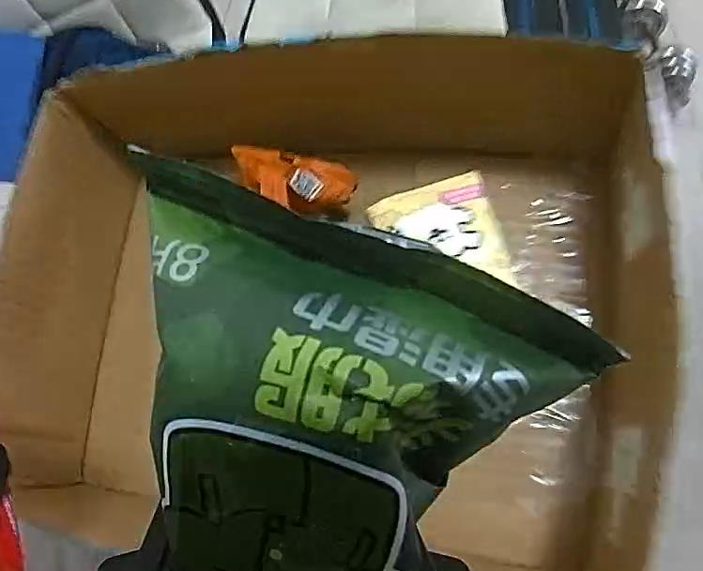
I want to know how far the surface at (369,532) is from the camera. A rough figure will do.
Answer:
76 millimetres.
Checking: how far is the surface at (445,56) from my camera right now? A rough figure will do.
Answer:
255 millimetres.
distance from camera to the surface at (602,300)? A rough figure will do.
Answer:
290 millimetres.
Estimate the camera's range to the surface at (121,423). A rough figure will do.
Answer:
338 millimetres.
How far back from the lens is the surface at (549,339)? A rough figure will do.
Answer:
78 millimetres.
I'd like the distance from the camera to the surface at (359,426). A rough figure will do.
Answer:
73 millimetres.
